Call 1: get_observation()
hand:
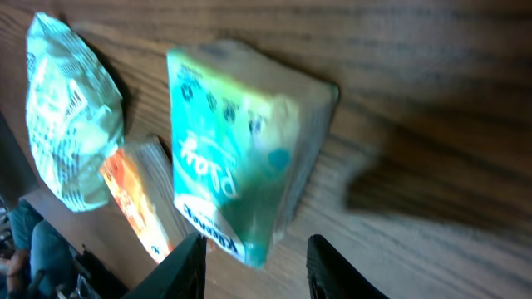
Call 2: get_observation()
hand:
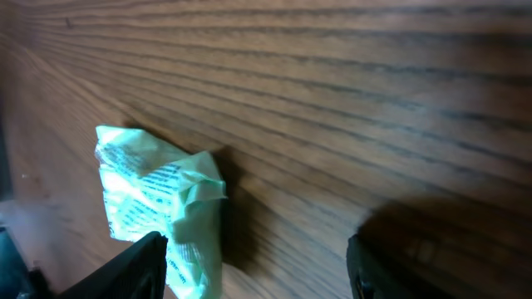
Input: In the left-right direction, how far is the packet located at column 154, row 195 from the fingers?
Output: left by 1.9 inches
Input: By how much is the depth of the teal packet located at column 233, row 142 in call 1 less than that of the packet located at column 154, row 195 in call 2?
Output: 1.9 inches
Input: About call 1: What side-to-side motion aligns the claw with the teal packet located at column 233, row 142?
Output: left by 0.3 inches
